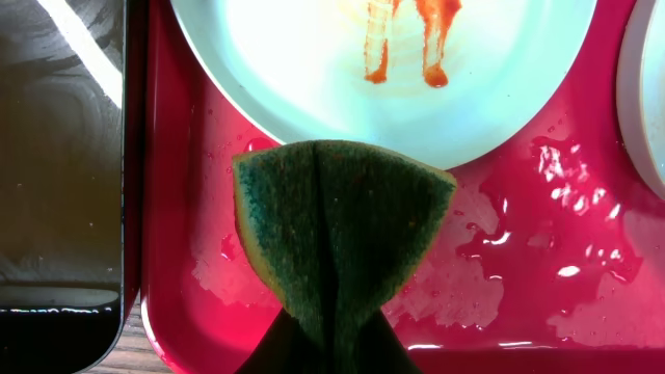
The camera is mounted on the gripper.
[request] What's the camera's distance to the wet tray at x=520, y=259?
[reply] about 181 mm
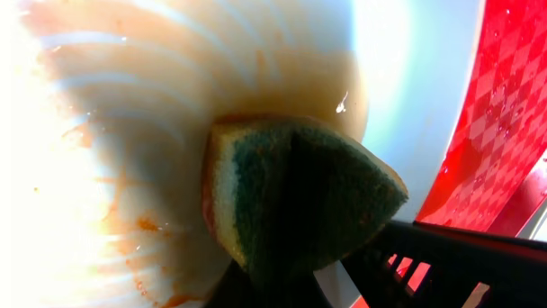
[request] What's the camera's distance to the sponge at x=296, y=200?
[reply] about 67 mm
